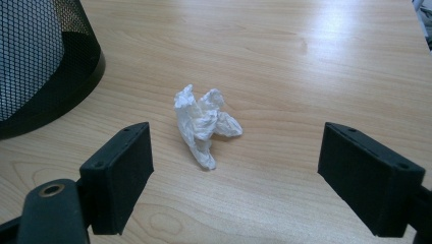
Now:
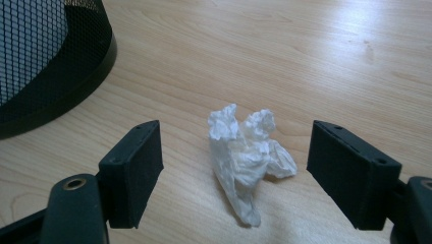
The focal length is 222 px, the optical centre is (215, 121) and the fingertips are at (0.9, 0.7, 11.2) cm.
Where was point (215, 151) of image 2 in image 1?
[178, 118]
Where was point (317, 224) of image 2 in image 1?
[259, 165]
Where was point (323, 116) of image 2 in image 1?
[266, 94]
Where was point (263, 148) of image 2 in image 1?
[212, 113]
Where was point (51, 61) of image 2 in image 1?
[52, 76]
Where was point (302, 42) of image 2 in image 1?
[252, 43]
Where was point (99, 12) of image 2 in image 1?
[89, 35]
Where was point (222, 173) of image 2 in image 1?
[185, 132]
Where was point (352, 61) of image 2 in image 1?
[288, 53]
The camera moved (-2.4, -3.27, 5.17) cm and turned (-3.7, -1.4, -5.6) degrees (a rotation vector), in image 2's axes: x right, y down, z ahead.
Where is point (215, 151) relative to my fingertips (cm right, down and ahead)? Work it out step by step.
In image 1: (178, 118)
Lens distortion: small
Corrected for the turn = (178, 118) rotated by (3.7, 1.4, 5.6) degrees = (185, 100)
Shift in y = 100 - 151 = -51 px
Pixels from centre = 100 - 121 = -21 px
Depth = (focal length · move down - pixels from centre · move ahead) / shift = (222 · (-3.27) - (-21) · 5.17) / (-51) = (-725.94 - (-108.57)) / (-51) = -617.37 / (-51) = 12.1 cm
Right of the camera = (x - centre x) · depth / focal length = (215 - 215) · 12.1 / 222 = 0.0 cm
Down from the camera = (y - centre y) · depth / focal length = (151 - 121) · 12.1 / 222 = 1.6 cm
From the fingertips = (right, down, depth) - fingertips = (0.0, 1.6, 12.1) - (0.9, 0.7, 11.2) = (-0.9, 0.9, 0.9) cm
Is that point where the fingertips would close? maybe
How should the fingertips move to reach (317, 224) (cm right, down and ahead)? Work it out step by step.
In image 1: (259, 165)
Lens distortion: small
Corrected for the turn = (259, 165) rotated by (3.7, 1.4, 5.6) degrees = (260, 155)
Shift in y = 155 - 224 = -69 px
Pixels from centre = 155 - 121 = 34 px
Depth = (focal length · move down - pixels from centre · move ahead) / shift = (222 · (-3.27) - 34 · 5.17) / (-69) = (-725.94 - 175.78) / (-69) = -901.72 / (-69) = 13.1 cm
Right of the camera = (x - centre x) · depth / focal length = (317 - 215) · 13.1 / 222 = 6.0 cm
Down from the camera = (y - centre y) · depth / focal length = (224 - 121) · 13.1 / 222 = 6.1 cm
From the fingertips = (right, down, depth) - fingertips = (6.0, 6.1, 13.1) - (0.9, 0.7, 11.2) = (5.1, 5.4, 1.9) cm
Is that point where the fingertips would close? no
